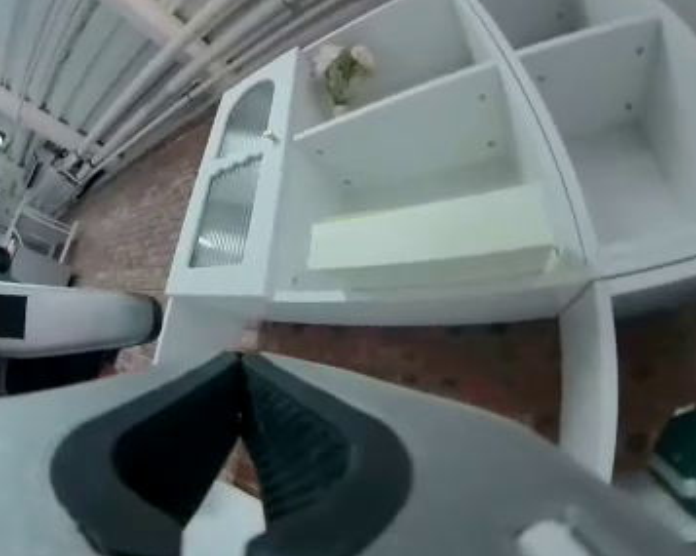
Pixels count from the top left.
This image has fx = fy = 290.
Between pixel 108,106 and pixel 266,297, the object deeper in the scene is pixel 108,106.
Pixel 63,49 and pixel 379,361 sit about 294.8 cm from each other.
Pixel 334,55 and pixel 108,106 are 265.4 cm apart.
The real-world distance between pixel 400,55 and pixel 147,49 is approximately 195.7 cm.
In camera coordinates, pixel 63,49 has a depth of 111.8 cm.
Of pixel 400,55 and pixel 147,49, the more remote from the camera is pixel 147,49.
Judging by eye, pixel 379,361 is 69.0 cm from the camera.
Judging by eye, pixel 334,55 is 57.9 cm from the camera.
